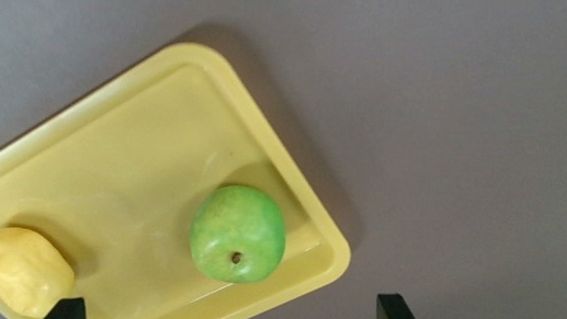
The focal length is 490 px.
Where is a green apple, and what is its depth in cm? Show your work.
Position in the image: (238, 226)
Endpoints: (237, 186), (237, 282)
Size in the image = 282 - 186 = 96 px
Physical size ≈ 7.9 cm
Distance = focal length × physical size / size in the image = 490 × 7.9 / 96 = 40.3 cm
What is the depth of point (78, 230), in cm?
46.4
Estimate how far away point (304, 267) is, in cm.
46.8
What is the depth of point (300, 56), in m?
0.391
